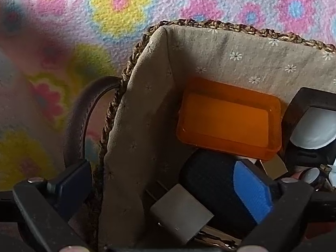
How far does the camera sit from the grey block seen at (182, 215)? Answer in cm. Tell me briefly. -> 21.4 centimeters, roughly.
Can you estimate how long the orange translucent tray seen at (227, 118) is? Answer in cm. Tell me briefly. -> Somewhere around 8.9 centimeters.
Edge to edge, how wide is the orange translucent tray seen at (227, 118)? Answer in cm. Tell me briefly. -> Just about 5.7 centimeters.
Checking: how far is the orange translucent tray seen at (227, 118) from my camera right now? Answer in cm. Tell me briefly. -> 25.0 centimeters from the camera.
